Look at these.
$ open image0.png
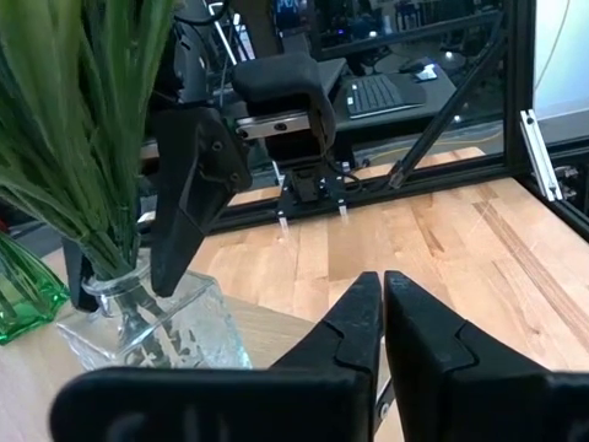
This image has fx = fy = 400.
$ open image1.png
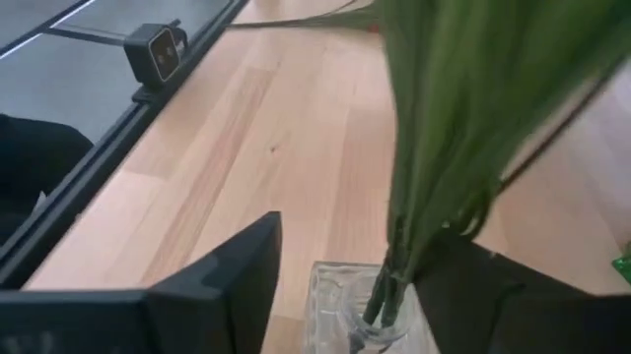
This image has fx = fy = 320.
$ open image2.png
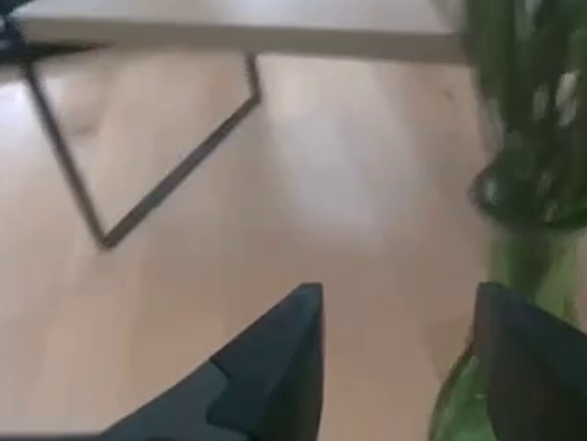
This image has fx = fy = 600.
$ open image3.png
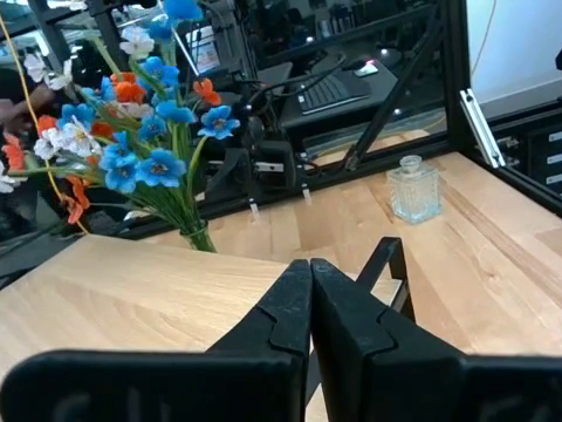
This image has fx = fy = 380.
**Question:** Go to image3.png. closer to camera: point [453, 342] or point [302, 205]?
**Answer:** point [453, 342]

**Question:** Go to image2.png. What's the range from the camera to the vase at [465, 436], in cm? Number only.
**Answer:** 22.6

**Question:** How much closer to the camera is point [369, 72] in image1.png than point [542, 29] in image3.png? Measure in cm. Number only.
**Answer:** 234.3

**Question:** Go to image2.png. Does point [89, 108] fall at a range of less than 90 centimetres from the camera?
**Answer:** yes

